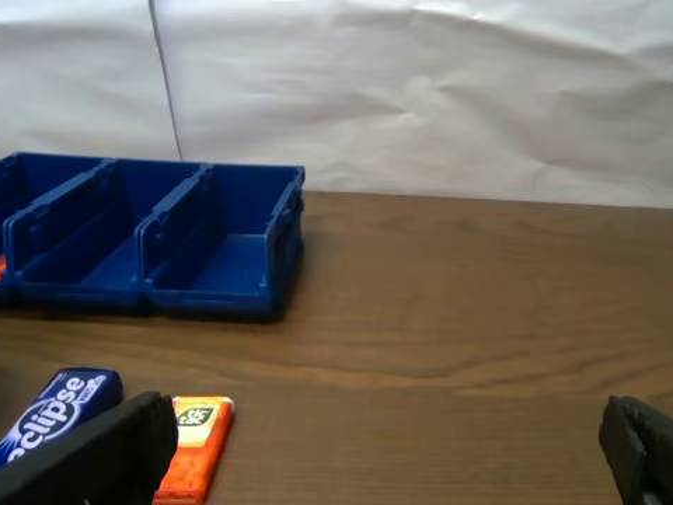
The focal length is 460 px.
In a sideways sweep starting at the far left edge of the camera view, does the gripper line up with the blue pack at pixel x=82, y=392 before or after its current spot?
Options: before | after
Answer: before
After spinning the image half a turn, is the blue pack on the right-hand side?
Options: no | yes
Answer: yes
